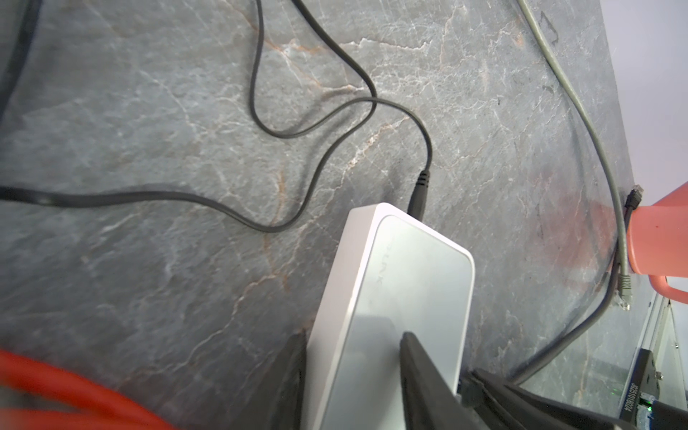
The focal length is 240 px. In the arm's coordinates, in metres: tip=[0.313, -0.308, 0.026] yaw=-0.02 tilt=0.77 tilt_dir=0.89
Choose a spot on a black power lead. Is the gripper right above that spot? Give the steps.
Black power lead: at (99, 199)
Spot straight below the gripper: (346, 351)
Offset right in the image ≈ -0.077 m
Offset up in the image ≈ 0.052 m
Image right, in the arm's axes = (cos(yaw), sin(yaw)) = (cos(-0.02), sin(-0.02)) = (1.000, -0.020)
Image up, in the arm's axes = (-sin(yaw), cos(yaw)) = (0.020, 1.000)
Move = offset right * image right + offset up * image up = -0.077 * (1.000, -0.020) + 0.052 * (0.020, 1.000) = (-0.076, 0.054) m
Target = tip + move = (0.313, -0.308) + (-0.076, 0.054) = (0.237, -0.254) m
Distance to move = sqrt((-0.076)^2 + 0.054^2) = 0.093 m
Lined up (within 0.02 m)? 0.093 >= 0.02, so no
